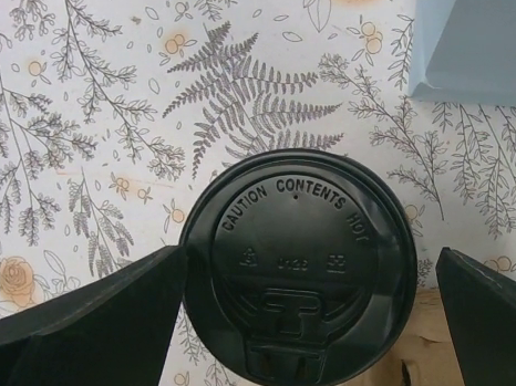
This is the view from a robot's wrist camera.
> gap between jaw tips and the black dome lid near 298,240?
The fingertips are 9 millimetres from the black dome lid near 298,240.
